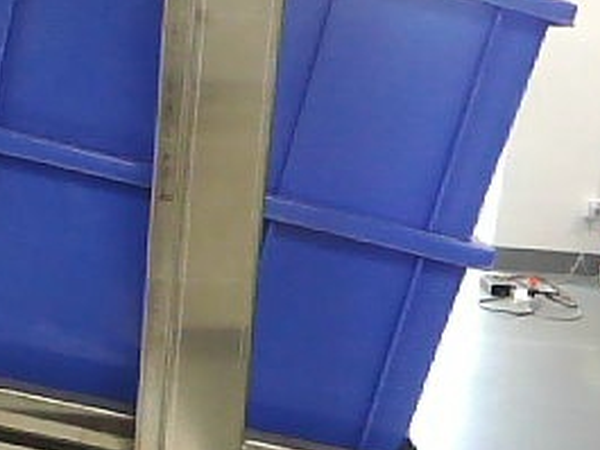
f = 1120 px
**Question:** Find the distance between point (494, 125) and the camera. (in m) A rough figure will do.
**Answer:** 0.74 metres.

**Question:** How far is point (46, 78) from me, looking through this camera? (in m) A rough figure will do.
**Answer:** 0.70 metres.

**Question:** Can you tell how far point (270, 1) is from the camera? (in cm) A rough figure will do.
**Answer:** 61 centimetres.

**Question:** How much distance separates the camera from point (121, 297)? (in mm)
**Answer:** 735 millimetres.

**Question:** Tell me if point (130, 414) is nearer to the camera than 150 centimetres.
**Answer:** Yep.

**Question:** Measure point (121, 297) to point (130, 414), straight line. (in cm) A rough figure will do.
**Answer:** 8 centimetres.

